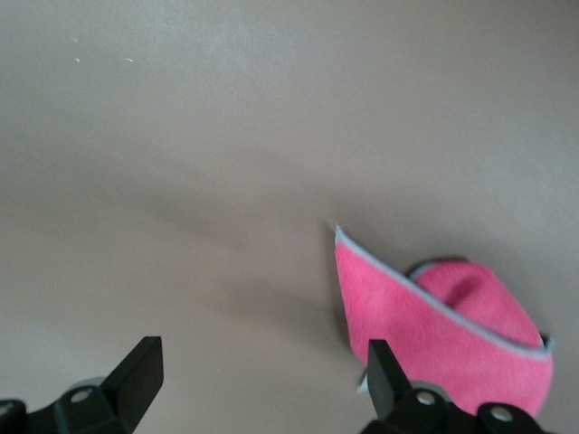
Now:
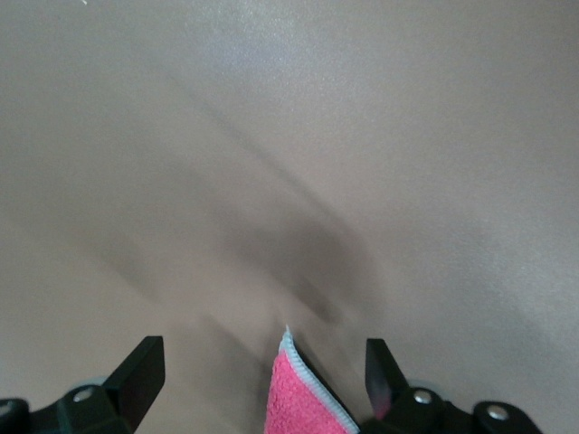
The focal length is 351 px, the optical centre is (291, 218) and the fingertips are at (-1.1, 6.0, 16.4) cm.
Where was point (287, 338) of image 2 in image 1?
[339, 232]
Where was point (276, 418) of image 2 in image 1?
[348, 286]
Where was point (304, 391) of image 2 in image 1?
[361, 261]
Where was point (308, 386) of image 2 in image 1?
[364, 257]
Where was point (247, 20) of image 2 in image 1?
[244, 36]
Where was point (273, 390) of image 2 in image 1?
[340, 269]
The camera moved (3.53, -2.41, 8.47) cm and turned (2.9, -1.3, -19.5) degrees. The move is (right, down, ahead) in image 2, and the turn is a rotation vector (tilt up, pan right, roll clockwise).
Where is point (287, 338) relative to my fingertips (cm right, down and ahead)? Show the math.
Match in image 1: (339, 232)
Lens distortion: small
With the camera's turn undone = (339, 232) rotated by (-2.9, 1.3, 19.5) degrees = (337, 266)
Disparity in y = 266 - 338 = -72 px
Pixels from centre = 266 - 218 = 48 px
Depth = (focal length × move down - pixels from centre × move ahead) / disparity = (351 × (-2.41) - 48 × 8.47) / (-72) = (-845.91 - 406.56) / (-72) = -1252.47 / (-72) = 17.4 cm
Right of the camera = (x - centre x) × depth / focal length = (287 - 291) × 17.4 / 351 = -0.2 cm
Down from the camera = (y - centre y) × depth / focal length = (338 - 218) × 17.4 / 351 = 5.9 cm
From the fingertips = (right, down, depth) - fingertips = (-0.2, 5.9, 17.4) - (-1.1, 6.0, 16.4) = (0.9, -0.1, 1.0) cm
Would closing now pinch that exact spot? maybe
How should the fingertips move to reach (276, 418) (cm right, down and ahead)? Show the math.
Match in image 1: (348, 286)
Lens distortion: small
With the camera's turn undone = (348, 286) rotated by (-2.9, 1.3, 19.5) degrees = (327, 321)
Disparity in y = 321 - 418 = -97 px
Pixels from centre = 321 - 218 = 103 px
Depth = (focal length × move down - pixels from centre × move ahead) / disparity = (351 × (-2.41) - 103 × 8.47) / (-97) = (-845.91 - 872.41) / (-97) = -1718.32 / (-97) = 17.7 cm
Right of the camera = (x - centre x) × depth / focal length = (276 - 291) × 17.7 / 351 = -0.8 cm
Down from the camera = (y - centre y) × depth / focal length = (418 - 218) × 17.7 / 351 = 10.1 cm
From the fingertips = (right, down, depth) - fingertips = (-0.8, 10.1, 17.7) - (-1.1, 6.0, 16.4) = (0.3, 4.1, 1.3) cm
Would closing now pinch that exact spot? no
